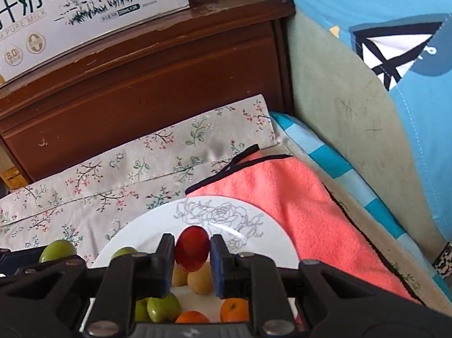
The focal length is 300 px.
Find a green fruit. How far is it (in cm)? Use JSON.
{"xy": [162, 309], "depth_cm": 21.5}
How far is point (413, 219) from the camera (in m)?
0.22
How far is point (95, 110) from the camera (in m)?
0.39
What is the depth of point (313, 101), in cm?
38.4
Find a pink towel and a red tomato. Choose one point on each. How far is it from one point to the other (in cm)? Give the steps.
Pink towel: at (277, 184), depth ≈ 28.6 cm
Red tomato: at (193, 244), depth ≈ 13.3 cm
Gap across the image ≈ 8.8 cm
Depth gap = 28.6 − 13.3 = 15.3 cm
Straight-line distance = √(gap across the image² + depth gap²) = √(8.8² + 15.3²) = 17.7 cm
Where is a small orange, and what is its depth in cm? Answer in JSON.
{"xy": [191, 316], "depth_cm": 20.2}
